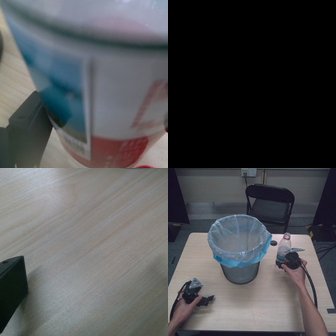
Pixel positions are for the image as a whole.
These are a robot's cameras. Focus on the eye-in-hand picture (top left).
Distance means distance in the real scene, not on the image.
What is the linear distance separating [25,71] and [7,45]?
0.165 ft

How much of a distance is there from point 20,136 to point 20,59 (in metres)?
0.15

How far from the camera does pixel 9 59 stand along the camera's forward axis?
0.656 ft

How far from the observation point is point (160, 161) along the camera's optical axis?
13.1 centimetres

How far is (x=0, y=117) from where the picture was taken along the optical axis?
6.30 inches

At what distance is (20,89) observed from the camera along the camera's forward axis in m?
0.18

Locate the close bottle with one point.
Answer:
(123,78)

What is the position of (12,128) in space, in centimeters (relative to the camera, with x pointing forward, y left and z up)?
(6.8, 2.7, -1.7)

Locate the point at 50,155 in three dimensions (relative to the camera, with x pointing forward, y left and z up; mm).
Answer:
(139, 27, -58)

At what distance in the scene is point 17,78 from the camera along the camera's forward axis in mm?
184

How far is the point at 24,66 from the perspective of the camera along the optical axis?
0.19m

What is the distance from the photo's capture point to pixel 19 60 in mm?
198

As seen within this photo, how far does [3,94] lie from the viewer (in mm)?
174
